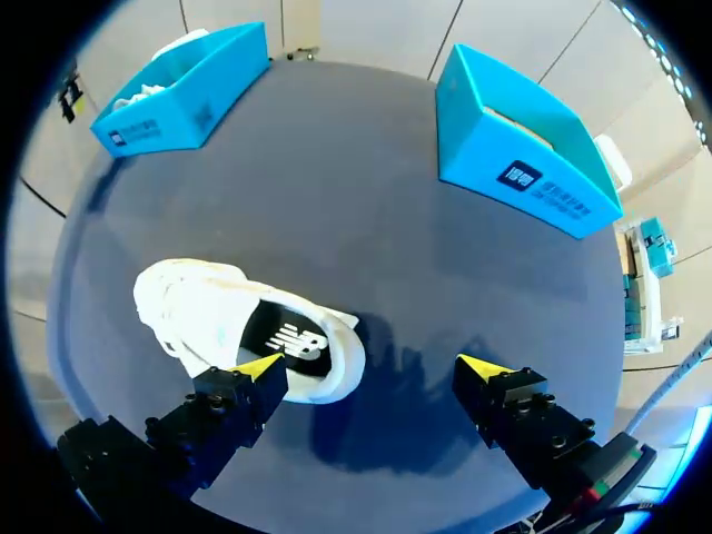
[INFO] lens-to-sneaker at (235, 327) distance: 5.6 inches
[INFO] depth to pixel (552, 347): 11.5 inches
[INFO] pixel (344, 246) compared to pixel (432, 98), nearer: Pixel (344, 246)
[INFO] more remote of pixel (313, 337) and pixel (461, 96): Pixel (461, 96)
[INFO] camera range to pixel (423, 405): 9.7 inches
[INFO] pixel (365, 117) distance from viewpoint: 13.4 inches
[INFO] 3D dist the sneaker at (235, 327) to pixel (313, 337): 3.3 inches
